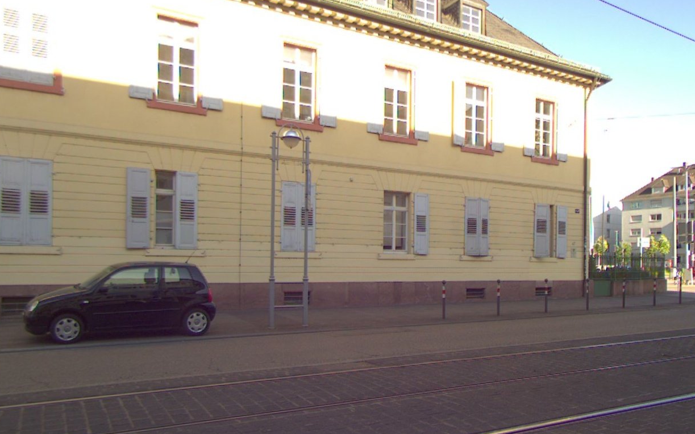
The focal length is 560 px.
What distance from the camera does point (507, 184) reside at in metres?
21.2

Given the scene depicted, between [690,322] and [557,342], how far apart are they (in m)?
5.23

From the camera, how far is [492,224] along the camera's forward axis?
68.3 ft

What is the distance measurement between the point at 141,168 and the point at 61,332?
18.7ft

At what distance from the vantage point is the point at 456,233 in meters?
20.0

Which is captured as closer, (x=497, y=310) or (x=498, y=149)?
(x=497, y=310)

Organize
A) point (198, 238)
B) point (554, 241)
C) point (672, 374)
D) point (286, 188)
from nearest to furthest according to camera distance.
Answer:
point (672, 374), point (198, 238), point (286, 188), point (554, 241)

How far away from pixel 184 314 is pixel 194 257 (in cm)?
444

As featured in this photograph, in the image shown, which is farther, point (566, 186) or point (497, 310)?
point (566, 186)

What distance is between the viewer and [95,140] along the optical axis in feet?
48.3

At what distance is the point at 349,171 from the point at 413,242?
328 cm

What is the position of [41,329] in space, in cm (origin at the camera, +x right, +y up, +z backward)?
(-561, -199, -1051)

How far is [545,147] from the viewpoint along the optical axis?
22.6 meters

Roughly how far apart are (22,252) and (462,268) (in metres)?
13.5

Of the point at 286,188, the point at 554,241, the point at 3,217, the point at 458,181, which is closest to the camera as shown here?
the point at 3,217

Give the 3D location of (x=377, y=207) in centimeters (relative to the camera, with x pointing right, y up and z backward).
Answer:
(99, 29, -1844)

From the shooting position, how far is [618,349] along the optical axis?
869cm

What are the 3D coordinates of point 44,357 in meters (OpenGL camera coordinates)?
(-4.75, -2.13, -8.93)

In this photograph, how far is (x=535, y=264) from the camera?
21.7 m

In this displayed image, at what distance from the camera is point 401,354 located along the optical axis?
8.49m

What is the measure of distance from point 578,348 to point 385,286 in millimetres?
9864

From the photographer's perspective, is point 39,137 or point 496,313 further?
point 496,313

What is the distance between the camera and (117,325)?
36.1 ft
